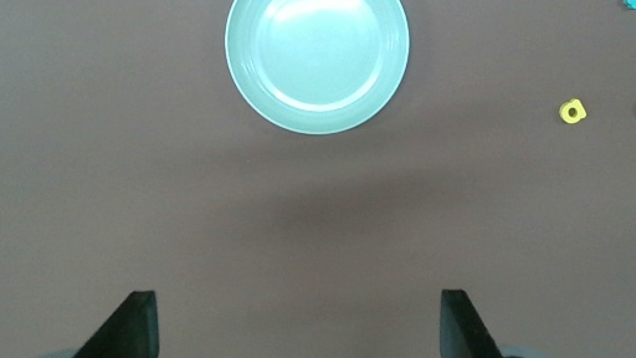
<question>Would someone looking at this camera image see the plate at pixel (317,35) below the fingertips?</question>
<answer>No.</answer>
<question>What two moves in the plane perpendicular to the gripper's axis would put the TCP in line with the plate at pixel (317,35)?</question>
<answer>Left: 0.005 m, then up: 0.121 m.</answer>
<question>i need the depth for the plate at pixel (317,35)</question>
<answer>0.532 m.</answer>
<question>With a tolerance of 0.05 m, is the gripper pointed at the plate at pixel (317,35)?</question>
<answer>No.</answer>
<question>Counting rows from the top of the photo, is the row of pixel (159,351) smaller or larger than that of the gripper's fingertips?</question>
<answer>Larger.</answer>
